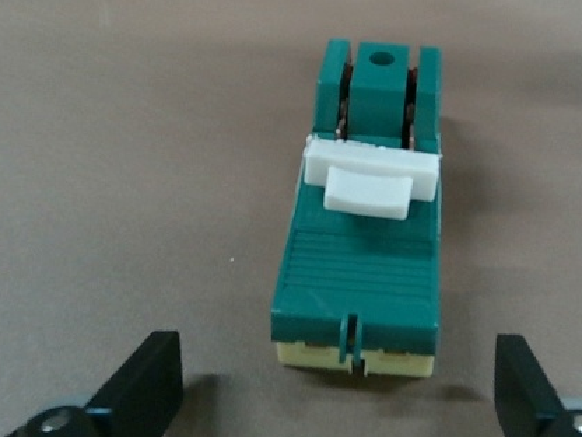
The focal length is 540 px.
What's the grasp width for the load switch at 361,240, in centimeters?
4.4 centimeters.
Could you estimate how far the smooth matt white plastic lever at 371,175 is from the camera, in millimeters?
156 millimeters.
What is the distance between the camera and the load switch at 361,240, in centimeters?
15.5 centimeters.
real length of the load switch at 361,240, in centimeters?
11.1 centimeters.
